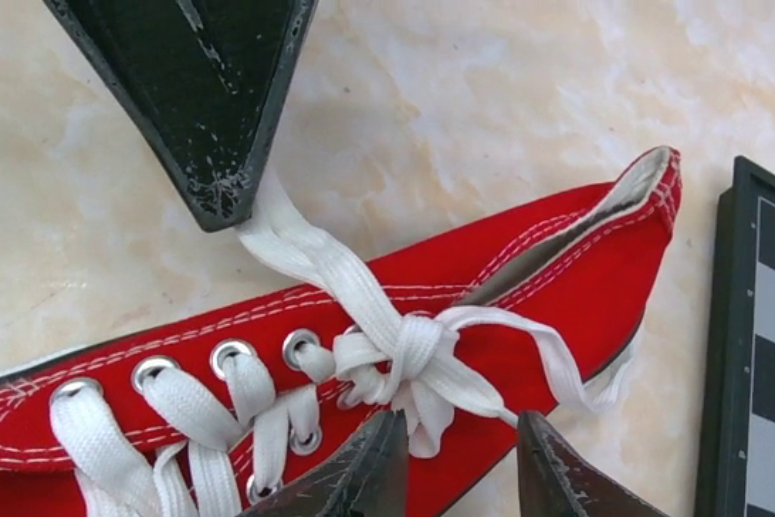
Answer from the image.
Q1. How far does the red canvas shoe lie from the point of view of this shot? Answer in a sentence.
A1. It's 12.3 centimetres away.

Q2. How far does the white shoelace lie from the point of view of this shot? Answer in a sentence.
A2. It's 12.7 centimetres away.

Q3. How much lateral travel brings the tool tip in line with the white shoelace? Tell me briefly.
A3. Close to 6.7 centimetres to the left.

